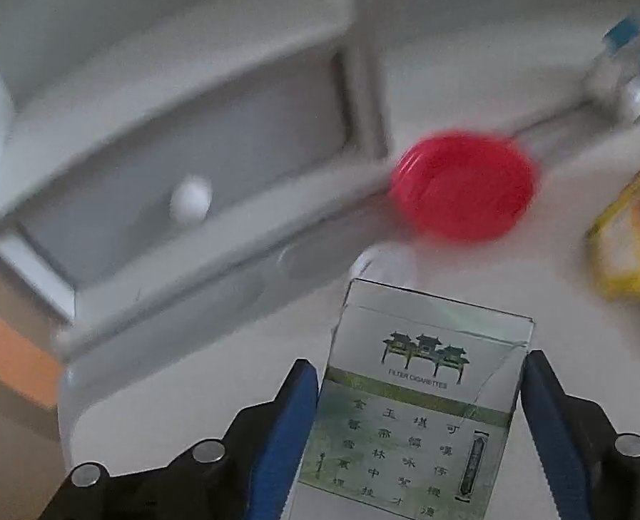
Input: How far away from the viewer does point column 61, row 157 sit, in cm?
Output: 22.3 centimetres.
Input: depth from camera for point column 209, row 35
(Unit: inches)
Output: 10.1 inches.
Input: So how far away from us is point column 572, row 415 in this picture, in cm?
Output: 7.6 centimetres.
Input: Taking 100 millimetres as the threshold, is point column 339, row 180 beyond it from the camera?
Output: Yep.
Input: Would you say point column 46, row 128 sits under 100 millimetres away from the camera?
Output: Nope.
